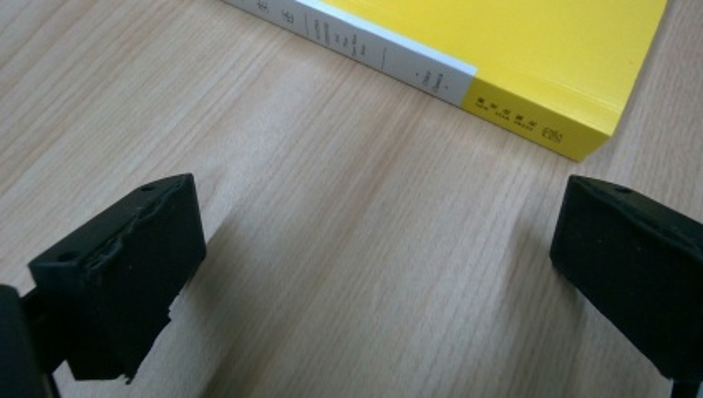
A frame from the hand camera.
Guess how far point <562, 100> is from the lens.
9.9 centimetres
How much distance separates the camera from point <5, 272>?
9.4 centimetres
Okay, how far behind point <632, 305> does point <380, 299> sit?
2.6 centimetres
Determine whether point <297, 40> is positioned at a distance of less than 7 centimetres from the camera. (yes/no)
no
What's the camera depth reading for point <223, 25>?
12.7 centimetres
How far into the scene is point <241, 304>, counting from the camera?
9.2 centimetres
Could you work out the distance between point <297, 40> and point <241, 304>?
8.9 centimetres
